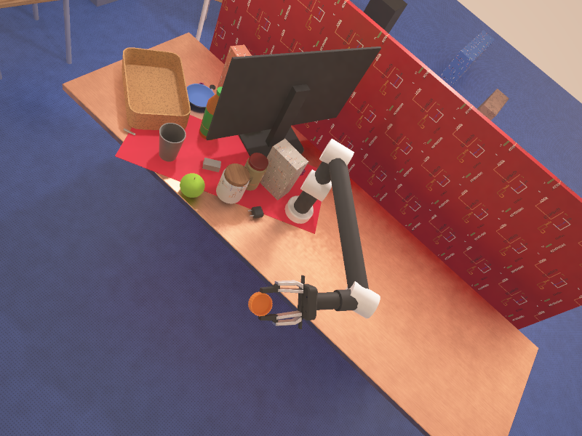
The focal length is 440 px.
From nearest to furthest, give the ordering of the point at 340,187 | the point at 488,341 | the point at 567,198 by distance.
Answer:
the point at 340,187 → the point at 567,198 → the point at 488,341

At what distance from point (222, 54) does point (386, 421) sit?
1.91m

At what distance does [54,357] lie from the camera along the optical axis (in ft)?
6.00

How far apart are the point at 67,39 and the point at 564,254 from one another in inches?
102.74

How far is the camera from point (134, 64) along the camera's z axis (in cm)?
154.5

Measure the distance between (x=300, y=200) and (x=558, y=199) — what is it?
822 millimetres

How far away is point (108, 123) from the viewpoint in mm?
1392

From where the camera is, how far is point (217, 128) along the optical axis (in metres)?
1.38

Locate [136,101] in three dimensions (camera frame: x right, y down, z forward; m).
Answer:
(-0.511, -0.386, 1.470)

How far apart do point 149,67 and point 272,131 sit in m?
0.50

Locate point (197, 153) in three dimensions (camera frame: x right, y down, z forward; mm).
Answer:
(-306, -211, 1457)

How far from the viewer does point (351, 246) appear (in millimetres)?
1171

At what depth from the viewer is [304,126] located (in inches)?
74.53

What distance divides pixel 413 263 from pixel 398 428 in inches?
43.56

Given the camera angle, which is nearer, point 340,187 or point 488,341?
point 340,187

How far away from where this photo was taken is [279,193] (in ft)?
4.76

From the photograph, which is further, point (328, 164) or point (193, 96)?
point (193, 96)

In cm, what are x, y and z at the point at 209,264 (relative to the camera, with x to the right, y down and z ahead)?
(-41.7, 23.8, 228.7)

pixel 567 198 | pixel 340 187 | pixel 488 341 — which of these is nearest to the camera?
pixel 340 187

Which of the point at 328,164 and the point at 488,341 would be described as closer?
the point at 328,164

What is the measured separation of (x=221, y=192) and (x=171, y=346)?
982 mm

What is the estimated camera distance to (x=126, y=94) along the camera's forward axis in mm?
1414

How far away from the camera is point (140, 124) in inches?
55.31
